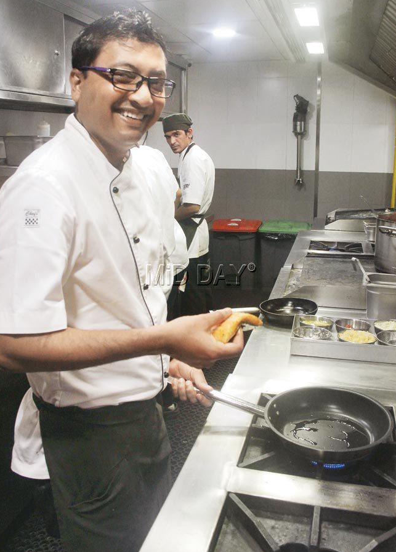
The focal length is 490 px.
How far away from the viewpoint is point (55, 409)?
1.34m

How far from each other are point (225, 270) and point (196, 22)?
113 inches

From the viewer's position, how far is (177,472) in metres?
2.74

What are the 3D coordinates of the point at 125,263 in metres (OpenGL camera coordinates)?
(-0.19, 0.03, -1.31)

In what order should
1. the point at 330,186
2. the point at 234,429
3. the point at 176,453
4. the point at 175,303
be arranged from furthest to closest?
the point at 330,186 → the point at 175,303 → the point at 176,453 → the point at 234,429

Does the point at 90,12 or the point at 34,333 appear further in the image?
the point at 90,12

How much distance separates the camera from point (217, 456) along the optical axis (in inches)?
45.5

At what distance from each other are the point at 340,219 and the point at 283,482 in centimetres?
392

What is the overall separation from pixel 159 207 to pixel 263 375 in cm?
66

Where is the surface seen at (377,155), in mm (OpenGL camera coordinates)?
(2192, 1471, -5908)

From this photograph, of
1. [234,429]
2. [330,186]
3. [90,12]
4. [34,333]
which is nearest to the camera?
[34,333]

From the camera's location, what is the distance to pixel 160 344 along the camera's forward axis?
3.48 feet

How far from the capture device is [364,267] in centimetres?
303

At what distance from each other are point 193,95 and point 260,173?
135 cm

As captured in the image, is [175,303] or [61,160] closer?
[61,160]

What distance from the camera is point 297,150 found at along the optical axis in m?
6.11

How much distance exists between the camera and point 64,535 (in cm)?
136

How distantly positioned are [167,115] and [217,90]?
1.57 meters

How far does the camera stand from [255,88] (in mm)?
6188

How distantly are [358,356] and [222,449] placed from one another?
759 millimetres

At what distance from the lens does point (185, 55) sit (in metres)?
5.78

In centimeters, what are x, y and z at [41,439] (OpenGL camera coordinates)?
(-46, -48, -142)

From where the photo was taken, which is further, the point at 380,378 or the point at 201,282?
the point at 201,282
